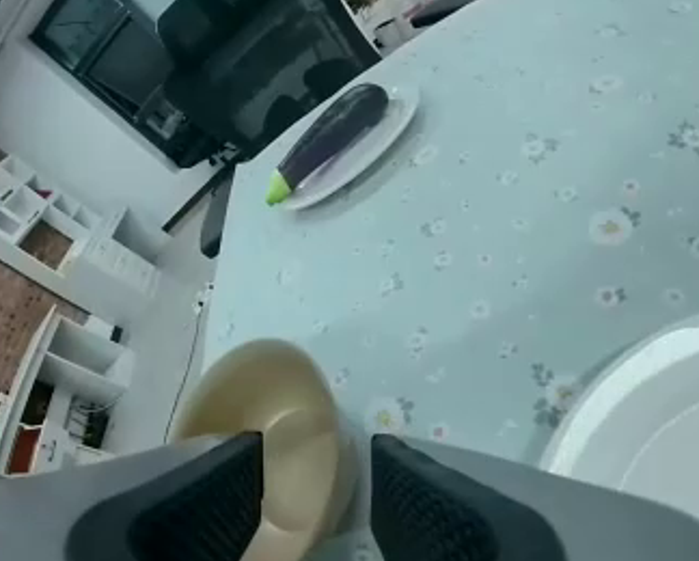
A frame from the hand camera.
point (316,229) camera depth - 28.1 centimetres
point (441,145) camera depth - 24.5 centimetres
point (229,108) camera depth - 74.2 centimetres
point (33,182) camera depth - 234.0 centimetres
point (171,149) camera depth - 304.8 centimetres
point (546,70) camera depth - 22.1 centimetres
